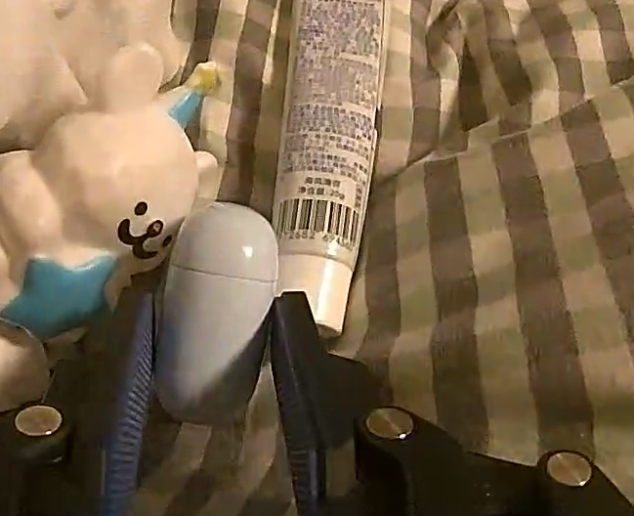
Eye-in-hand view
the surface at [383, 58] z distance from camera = 0.18 metres
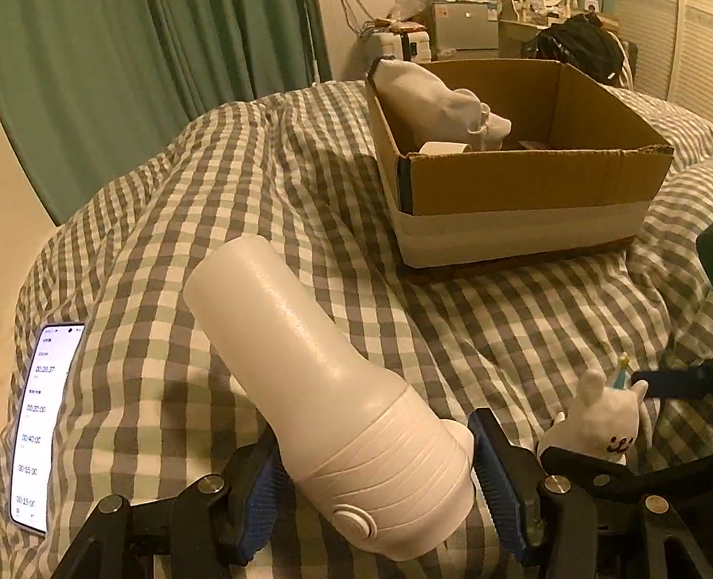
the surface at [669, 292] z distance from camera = 0.20 metres
